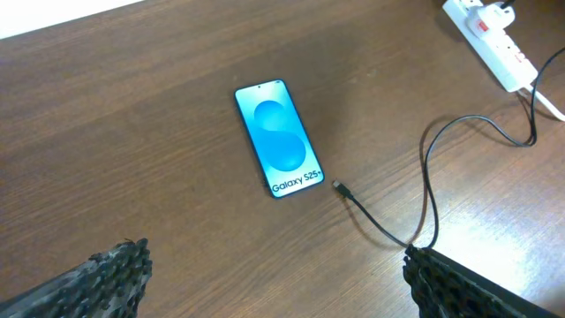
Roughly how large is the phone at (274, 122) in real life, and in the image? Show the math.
Actual span ≈ 15.6 cm
Edges: (260, 84), (299, 189)
Span in pixels = √((299 - 260)² + (189 - 84)²) = 112 px
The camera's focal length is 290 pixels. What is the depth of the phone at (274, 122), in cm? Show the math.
Distance from the camera = focal length · actual span / span in pixels = 290 · 15.6 / 112 = 40.4 cm
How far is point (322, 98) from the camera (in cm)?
42.5
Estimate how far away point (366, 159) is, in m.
0.408
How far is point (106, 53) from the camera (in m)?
0.379
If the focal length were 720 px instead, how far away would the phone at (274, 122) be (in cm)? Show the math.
Distance from the camera = focal length · actual span / span in pixels = 720 · 15.6 / 112 = 100.3 cm
